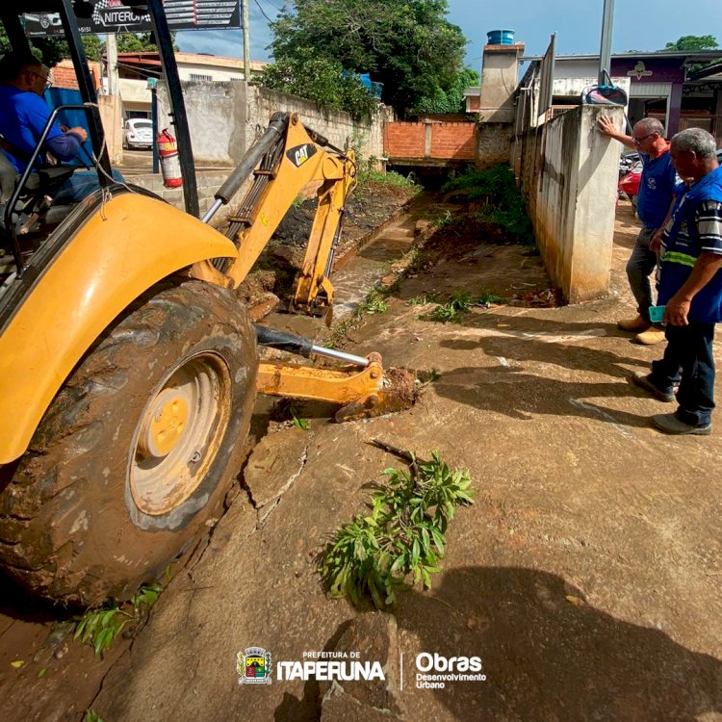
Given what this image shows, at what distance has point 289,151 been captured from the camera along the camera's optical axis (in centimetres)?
450

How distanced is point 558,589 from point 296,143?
390 cm

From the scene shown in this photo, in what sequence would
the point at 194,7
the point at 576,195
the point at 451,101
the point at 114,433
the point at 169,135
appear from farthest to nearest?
the point at 451,101 → the point at 194,7 → the point at 169,135 → the point at 576,195 → the point at 114,433

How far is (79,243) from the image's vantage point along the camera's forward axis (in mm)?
1962

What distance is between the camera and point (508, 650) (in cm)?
208

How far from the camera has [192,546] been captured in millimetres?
2818

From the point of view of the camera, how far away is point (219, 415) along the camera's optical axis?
2.71 meters

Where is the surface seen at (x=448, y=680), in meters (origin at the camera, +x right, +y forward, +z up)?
(0.32, 2.00, -1.16)

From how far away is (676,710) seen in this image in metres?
1.81

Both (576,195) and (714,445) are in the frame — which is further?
(576,195)

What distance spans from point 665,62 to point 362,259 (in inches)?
817

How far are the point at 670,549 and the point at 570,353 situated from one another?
7.18 ft

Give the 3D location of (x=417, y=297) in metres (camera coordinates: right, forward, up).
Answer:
(0.68, 6.64, 0.76)

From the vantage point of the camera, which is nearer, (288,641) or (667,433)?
(288,641)

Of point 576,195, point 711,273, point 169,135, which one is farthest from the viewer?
point 169,135

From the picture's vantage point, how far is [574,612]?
218cm

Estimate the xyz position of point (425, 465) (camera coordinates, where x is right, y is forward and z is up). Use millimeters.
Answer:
(358, 3076, -584)

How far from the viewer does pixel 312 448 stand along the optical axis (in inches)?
138

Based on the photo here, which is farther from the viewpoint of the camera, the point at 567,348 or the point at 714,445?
the point at 567,348

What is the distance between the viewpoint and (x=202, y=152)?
1034cm

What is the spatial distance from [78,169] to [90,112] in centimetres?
53

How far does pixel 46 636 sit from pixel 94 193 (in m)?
1.91

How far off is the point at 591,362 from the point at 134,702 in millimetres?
3658
